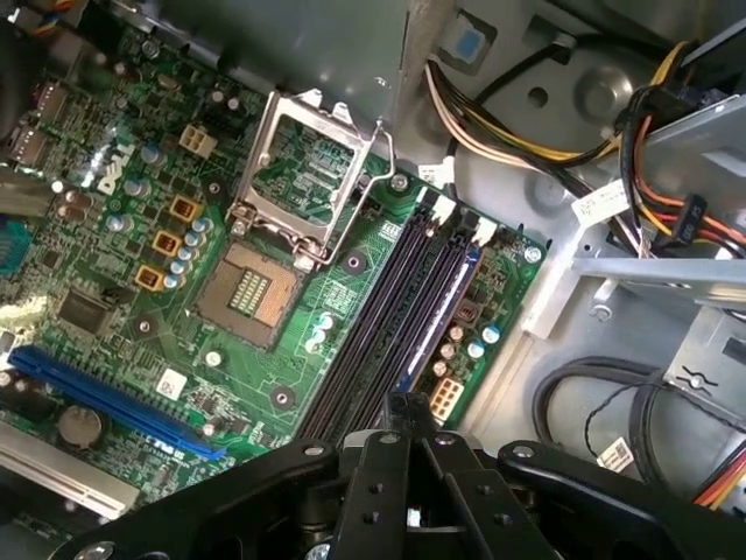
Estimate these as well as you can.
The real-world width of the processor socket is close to 0.041 m.
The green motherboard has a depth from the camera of 0.220 m.
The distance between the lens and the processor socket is 0.221 m.
